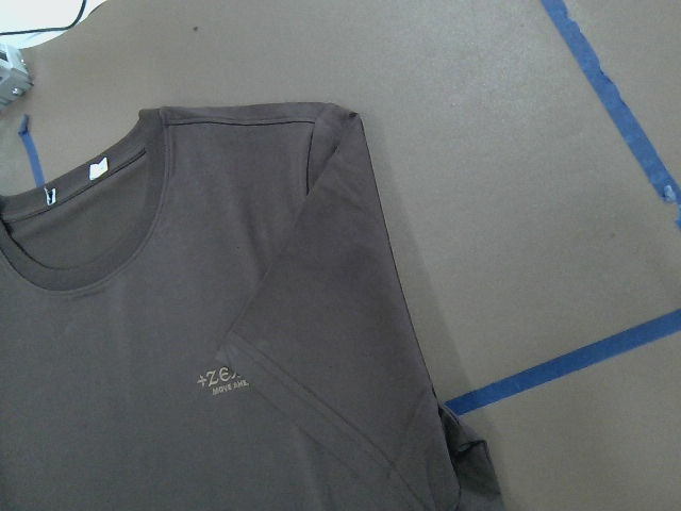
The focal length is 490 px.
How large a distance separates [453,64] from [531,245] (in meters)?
0.12

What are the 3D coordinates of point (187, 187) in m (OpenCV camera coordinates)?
(-0.114, -0.049, 0.366)

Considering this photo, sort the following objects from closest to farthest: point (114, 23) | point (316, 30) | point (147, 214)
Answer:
point (316, 30) → point (147, 214) → point (114, 23)

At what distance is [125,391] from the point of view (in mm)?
366

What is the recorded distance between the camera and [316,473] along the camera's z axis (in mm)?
306

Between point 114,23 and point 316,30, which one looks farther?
point 114,23

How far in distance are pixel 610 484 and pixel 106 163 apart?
40.5cm

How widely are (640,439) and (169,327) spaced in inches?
11.82

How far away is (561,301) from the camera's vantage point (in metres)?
0.27

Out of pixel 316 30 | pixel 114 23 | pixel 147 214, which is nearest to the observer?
pixel 316 30

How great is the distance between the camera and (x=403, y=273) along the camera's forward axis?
11.98 inches

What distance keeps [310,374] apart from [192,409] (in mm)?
95

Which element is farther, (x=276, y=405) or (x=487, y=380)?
(x=276, y=405)

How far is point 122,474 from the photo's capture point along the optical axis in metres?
0.36

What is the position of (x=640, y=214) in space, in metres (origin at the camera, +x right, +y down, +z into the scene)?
(0.159, -0.021, 0.262)

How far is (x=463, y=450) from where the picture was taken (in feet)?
0.91

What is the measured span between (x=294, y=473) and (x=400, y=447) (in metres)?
0.07

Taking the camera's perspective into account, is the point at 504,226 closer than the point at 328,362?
Yes

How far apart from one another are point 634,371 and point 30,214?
0.46m

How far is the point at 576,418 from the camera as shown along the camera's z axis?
0.861ft

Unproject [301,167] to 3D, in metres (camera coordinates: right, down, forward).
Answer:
(-0.027, -0.058, 0.333)

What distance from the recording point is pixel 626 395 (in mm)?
256

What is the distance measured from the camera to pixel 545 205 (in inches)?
10.97
